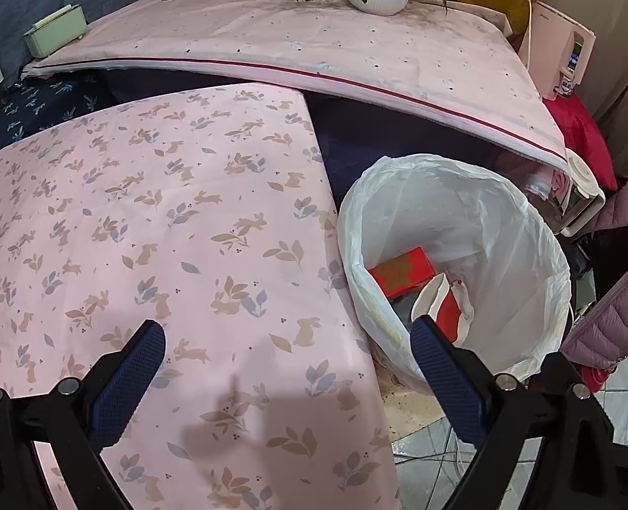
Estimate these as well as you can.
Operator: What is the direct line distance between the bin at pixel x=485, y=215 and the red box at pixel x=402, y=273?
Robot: 133 millimeters
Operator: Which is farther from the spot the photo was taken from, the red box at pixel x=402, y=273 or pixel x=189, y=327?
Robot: The red box at pixel x=402, y=273
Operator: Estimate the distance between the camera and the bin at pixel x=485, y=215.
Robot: 345 millimeters
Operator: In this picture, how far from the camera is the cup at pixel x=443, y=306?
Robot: 383 millimeters
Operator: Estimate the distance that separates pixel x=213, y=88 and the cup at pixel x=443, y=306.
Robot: 463 millimeters
